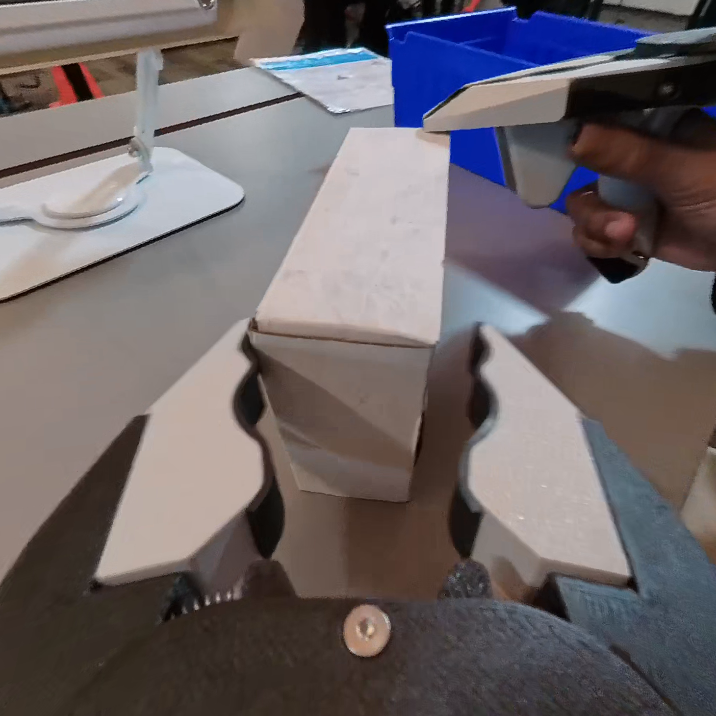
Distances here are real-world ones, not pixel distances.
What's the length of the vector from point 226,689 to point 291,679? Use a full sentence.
Point 291,679 lies at a distance from point 226,689 of about 0.7 cm.

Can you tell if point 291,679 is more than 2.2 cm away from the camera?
yes

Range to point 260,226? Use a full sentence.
From where the picture was taken, point 260,226 is about 34.0 cm away.

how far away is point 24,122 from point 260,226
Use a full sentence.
Measured in 3D, the distance from point 260,226 to point 24,122 is 38.3 cm.

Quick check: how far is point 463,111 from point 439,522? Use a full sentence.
The estimated distance from point 439,522 to point 463,111 is 19.1 cm.

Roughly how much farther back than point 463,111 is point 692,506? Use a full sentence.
With point 463,111 set to zero depth, point 692,506 sits at 7.1 cm.

